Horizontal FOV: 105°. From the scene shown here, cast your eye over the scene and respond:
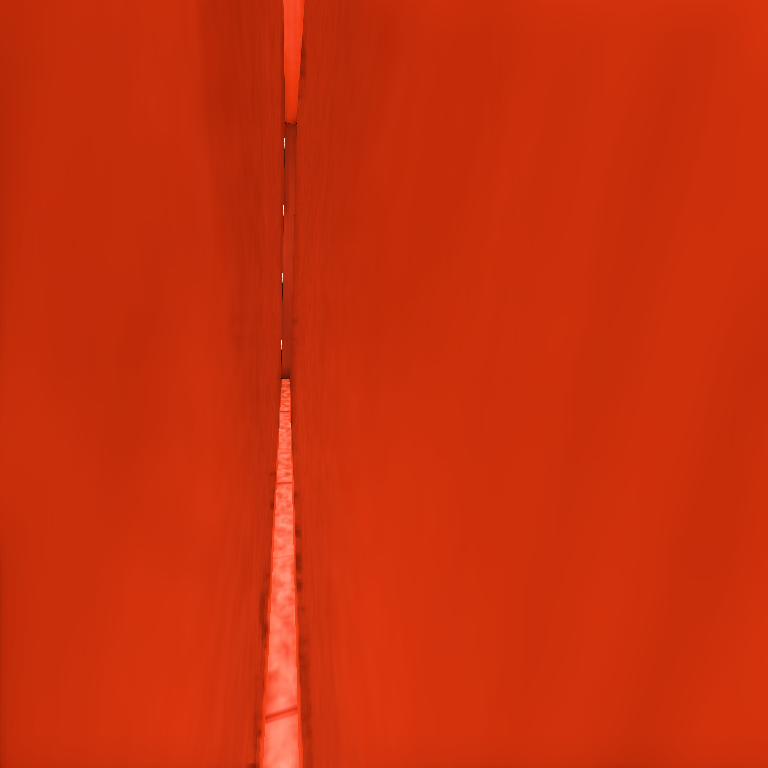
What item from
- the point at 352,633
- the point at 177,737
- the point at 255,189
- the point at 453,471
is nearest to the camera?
the point at 453,471

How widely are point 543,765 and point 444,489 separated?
66 mm

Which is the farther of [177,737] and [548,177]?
[177,737]

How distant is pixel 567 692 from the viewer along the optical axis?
6.2cm

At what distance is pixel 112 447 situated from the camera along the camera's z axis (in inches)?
2.99

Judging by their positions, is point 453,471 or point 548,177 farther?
point 453,471

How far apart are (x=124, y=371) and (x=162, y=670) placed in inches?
4.60

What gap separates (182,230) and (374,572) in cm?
21.6

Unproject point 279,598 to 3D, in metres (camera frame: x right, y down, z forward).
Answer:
(-0.373, 0.766, 1.049)

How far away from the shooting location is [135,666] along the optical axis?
9.0cm

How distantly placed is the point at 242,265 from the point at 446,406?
0.902 ft

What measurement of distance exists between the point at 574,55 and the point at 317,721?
2.404 ft

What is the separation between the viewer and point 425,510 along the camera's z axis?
0.126 metres

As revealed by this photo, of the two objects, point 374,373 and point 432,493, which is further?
point 374,373

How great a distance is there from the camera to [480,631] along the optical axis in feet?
0.295

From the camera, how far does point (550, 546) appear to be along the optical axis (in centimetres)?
6.7

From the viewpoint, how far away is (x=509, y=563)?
79 millimetres

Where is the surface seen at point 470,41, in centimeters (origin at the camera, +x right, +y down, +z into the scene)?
(3.0, -11.7, 10.0)

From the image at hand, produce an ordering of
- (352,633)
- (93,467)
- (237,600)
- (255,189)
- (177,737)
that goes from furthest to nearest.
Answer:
(255,189) > (237,600) > (352,633) > (177,737) > (93,467)

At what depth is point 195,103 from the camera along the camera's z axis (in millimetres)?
137

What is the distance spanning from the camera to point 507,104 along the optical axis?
83 mm

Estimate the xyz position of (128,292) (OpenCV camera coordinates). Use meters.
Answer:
(-0.072, -0.026, 0.082)

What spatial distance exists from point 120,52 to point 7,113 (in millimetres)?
54
